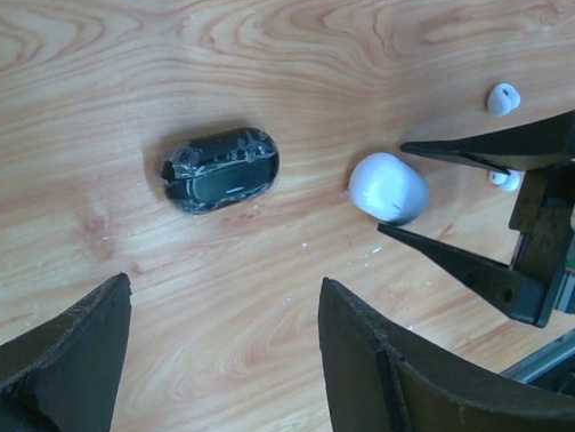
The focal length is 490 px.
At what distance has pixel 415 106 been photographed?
353 mm

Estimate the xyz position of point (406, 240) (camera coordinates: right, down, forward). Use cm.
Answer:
(7.7, 1.6, 33.5)

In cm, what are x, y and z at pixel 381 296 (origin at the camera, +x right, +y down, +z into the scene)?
(7.3, 6.4, 39.9)

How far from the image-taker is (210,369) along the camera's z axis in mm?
321

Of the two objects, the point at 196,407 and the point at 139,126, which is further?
the point at 196,407

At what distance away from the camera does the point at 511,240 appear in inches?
19.02

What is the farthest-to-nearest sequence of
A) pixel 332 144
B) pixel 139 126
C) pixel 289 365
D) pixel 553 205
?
1. pixel 289 365
2. pixel 332 144
3. pixel 553 205
4. pixel 139 126

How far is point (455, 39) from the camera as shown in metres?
0.354

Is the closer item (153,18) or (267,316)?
(153,18)

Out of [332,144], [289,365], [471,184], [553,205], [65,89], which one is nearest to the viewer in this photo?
[65,89]

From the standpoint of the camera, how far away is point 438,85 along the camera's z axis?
0.359 metres

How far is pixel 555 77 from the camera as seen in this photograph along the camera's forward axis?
436 millimetres

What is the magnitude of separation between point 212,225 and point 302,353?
138 mm

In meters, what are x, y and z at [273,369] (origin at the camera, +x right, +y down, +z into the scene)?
(-0.011, 0.111, 0.355)

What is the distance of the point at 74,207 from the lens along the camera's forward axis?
23.6 centimetres

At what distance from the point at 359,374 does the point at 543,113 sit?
414mm

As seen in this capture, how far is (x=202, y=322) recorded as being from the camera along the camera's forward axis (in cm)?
30.5

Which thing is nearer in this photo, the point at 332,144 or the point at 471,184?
the point at 332,144

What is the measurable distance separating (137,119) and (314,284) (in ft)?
0.568

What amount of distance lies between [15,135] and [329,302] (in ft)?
0.543

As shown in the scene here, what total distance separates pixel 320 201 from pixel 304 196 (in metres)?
0.015

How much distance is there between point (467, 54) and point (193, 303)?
0.842ft

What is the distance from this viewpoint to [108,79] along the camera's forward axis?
22.8cm
